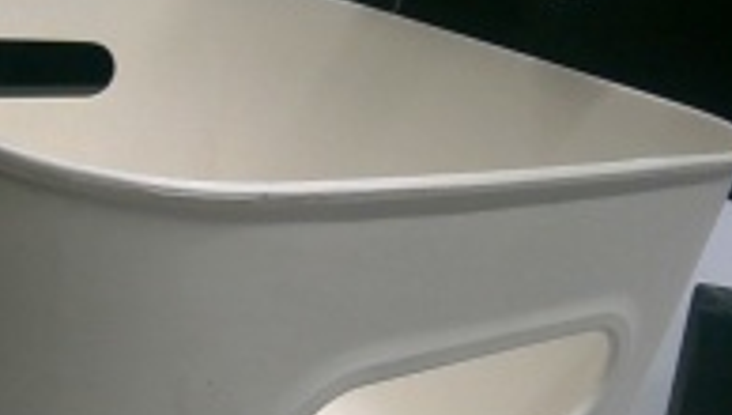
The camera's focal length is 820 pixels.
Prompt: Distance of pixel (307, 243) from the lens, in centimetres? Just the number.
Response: 12.0

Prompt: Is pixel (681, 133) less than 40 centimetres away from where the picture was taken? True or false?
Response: True

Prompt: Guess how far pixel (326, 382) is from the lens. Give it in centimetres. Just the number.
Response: 13.7

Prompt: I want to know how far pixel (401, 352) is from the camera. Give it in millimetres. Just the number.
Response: 146

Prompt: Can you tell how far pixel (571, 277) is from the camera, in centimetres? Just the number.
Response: 16.9

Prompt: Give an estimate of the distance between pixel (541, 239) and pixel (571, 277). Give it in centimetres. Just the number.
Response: 1.8

